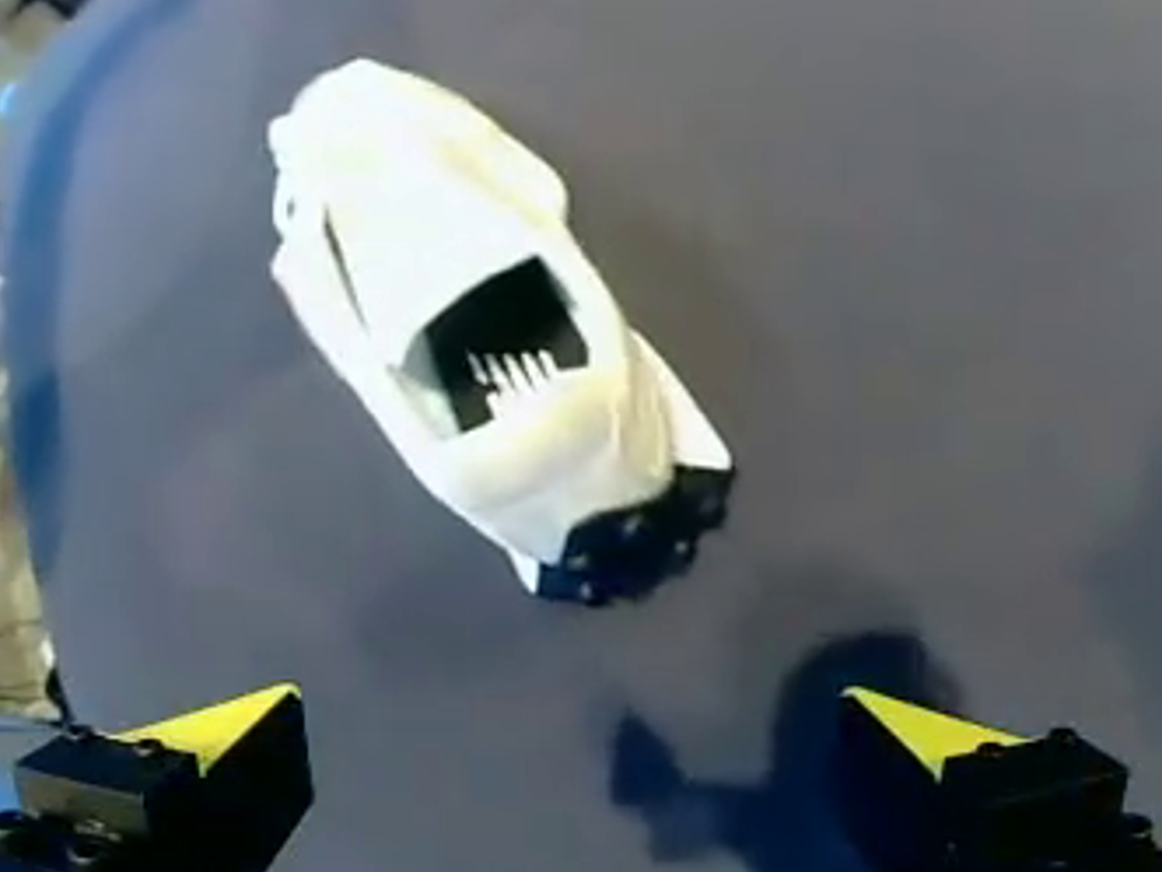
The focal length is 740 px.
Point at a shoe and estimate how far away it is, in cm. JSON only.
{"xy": [435, 274], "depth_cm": 23.5}
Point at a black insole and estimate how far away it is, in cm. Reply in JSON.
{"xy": [505, 316], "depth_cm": 25.4}
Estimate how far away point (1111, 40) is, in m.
0.268
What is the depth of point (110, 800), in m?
0.065
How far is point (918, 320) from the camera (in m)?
0.273
